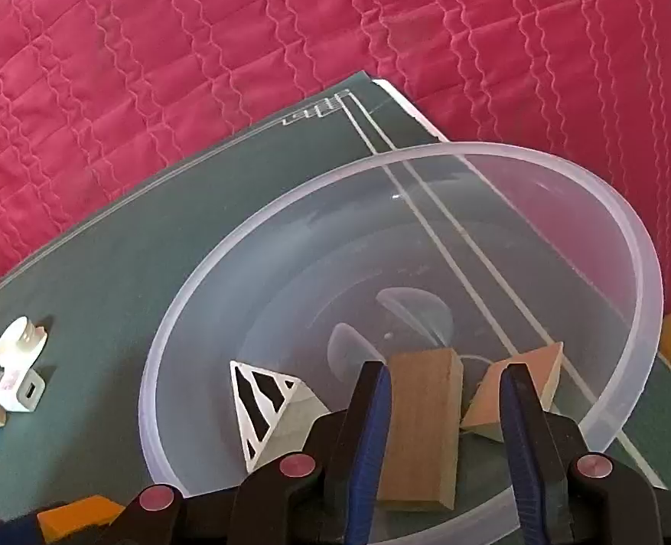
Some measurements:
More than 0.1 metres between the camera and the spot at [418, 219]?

yep

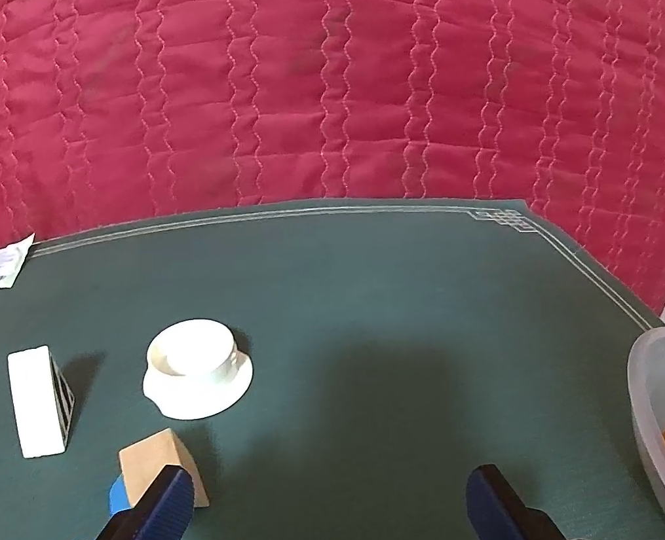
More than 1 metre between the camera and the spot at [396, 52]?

nope

